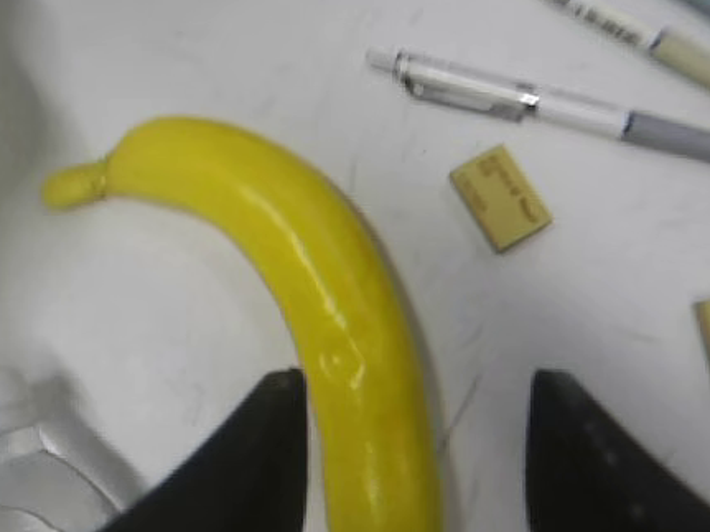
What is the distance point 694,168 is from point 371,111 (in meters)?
0.114

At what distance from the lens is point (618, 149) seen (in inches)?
10.89

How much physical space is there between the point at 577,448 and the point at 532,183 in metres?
0.192

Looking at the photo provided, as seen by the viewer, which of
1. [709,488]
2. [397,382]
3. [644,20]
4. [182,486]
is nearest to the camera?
[182,486]

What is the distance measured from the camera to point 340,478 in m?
0.231

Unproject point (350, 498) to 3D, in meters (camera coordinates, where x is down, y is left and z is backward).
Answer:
(0.064, 0.001, -0.229)

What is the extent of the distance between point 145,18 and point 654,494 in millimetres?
260

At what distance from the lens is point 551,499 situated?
104 mm

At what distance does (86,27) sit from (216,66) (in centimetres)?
4.9

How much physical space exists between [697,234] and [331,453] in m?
0.142

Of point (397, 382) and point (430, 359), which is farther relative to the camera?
point (430, 359)

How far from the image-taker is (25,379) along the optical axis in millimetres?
250

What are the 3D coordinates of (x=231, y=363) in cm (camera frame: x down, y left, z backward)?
(3.1, 4.0, -26.8)

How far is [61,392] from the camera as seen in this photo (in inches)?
10.57

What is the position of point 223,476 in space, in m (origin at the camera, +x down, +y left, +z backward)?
(0.022, 0.014, -0.089)

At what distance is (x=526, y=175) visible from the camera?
0.904 ft

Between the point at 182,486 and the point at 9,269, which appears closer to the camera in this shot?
the point at 182,486

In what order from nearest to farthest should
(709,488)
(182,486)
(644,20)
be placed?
1. (182,486)
2. (709,488)
3. (644,20)

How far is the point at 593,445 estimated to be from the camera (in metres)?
0.094

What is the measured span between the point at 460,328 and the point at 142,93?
5.43 inches

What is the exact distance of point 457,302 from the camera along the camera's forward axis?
0.881 feet

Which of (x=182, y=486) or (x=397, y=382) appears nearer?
(x=182, y=486)

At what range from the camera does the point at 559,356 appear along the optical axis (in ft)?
0.867
